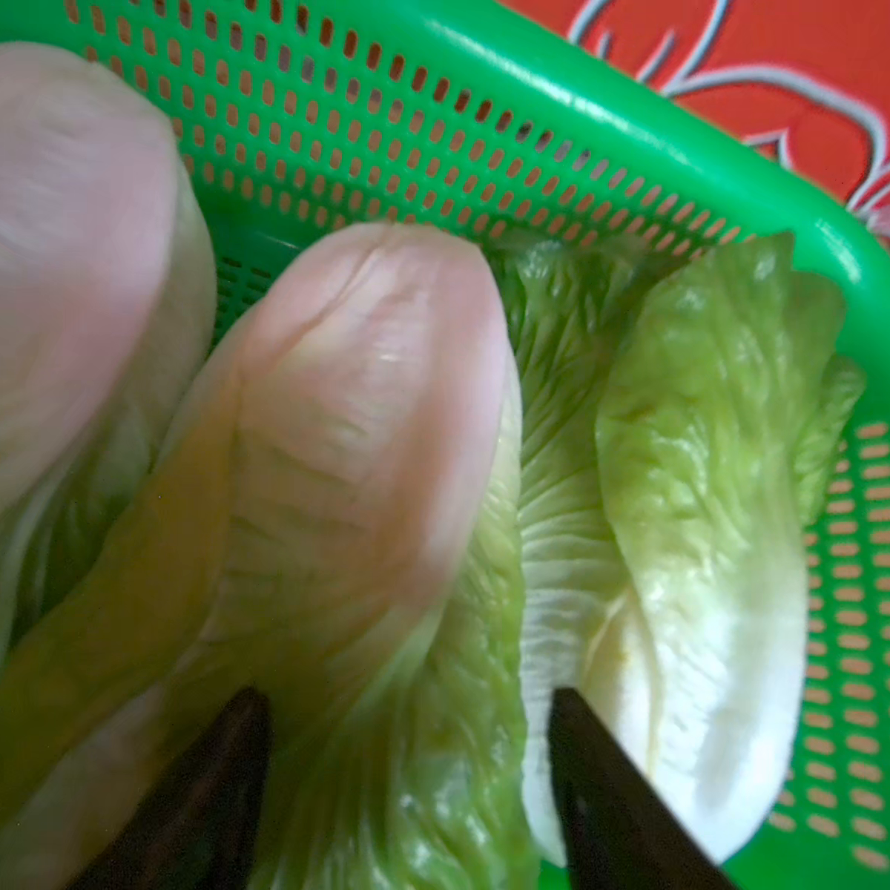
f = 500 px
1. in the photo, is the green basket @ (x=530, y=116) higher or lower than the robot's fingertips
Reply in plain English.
The green basket @ (x=530, y=116) is higher in the photo.
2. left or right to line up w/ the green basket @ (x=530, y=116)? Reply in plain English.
To center on the green basket @ (x=530, y=116), the arm must translate right.
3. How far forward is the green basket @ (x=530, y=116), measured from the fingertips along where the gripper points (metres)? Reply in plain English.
Counting only the direction the gripper points, the green basket @ (x=530, y=116) is ahead of the jaw tips by 0.12 metres.
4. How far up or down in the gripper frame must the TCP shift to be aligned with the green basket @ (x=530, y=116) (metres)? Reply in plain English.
In the eye-in-hand camera, the up/down gap between the gripper's aim and the green basket @ (x=530, y=116) is 0.10 metres up.
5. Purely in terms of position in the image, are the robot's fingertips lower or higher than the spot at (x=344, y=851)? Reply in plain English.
In the image, the robot's fingertips appear higher than the spot at (x=344, y=851).
